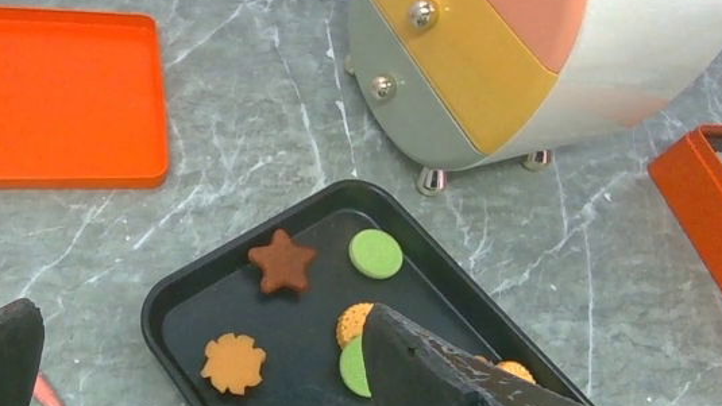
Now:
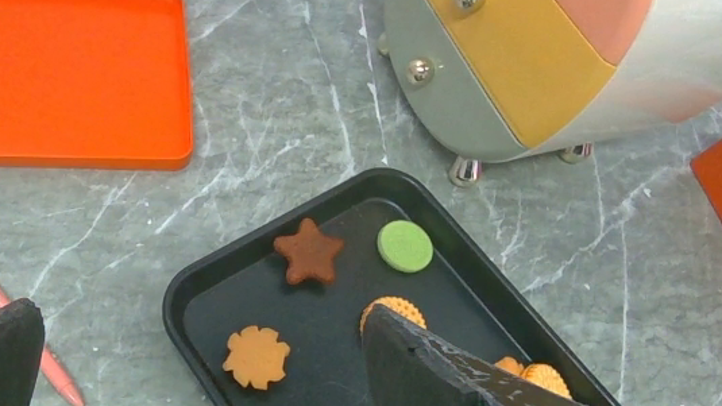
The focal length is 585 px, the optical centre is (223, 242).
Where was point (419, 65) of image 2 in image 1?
[382, 81]
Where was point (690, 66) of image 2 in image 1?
[628, 73]
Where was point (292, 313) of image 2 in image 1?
[267, 321]
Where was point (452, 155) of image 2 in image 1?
[418, 166]
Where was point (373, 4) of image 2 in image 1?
[338, 27]
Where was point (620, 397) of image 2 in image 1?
[588, 391]
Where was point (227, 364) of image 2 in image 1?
[205, 371]
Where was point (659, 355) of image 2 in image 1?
[624, 350]
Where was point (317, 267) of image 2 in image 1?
[291, 276]
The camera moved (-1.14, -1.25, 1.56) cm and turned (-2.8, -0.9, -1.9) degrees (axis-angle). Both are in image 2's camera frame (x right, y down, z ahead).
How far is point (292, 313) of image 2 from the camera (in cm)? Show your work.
Same point in image 1: (267, 321)
Lens distortion: small
Without the rotation = (267, 321) rotated by (2.8, 0.9, 1.9) degrees = (274, 294)
Shift in y = 294 - 313 = -19 px
Pixels from centre = 294 - 242 = 52 px
Depth = (focal length * move down - pixels from centre * move ahead) / shift = (585 * (-1.25) - 52 * 1.56) / (-19) = (-731.25 - 81.12) / (-19) = -812.37 / (-19) = 42.8 cm
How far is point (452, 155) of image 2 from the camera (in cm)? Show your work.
Same point in image 1: (418, 166)
Lens distortion: small
Without the rotation = (418, 166) rotated by (2.8, 0.9, 1.9) degrees = (433, 143)
Shift in x = 433 - 452 = -19 px
Pixels from centre = 433 - 223 = 210 px
Depth = (focal length * move right - pixels from centre * move ahead) / shift = (585 * (-1.14) - 210 * 1.56) / (-19) = (-666.9 - 327.6) / (-19) = -994.5 / (-19) = 52.3 cm
